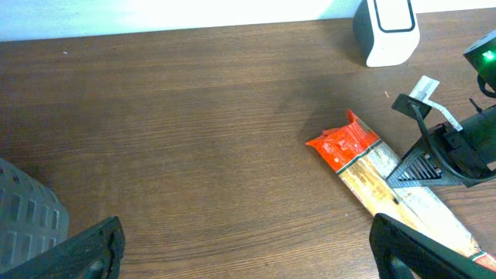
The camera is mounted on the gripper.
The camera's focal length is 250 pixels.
### Determine how far the end effector tips are from the grey basket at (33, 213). Use centimeters.
27.9cm.

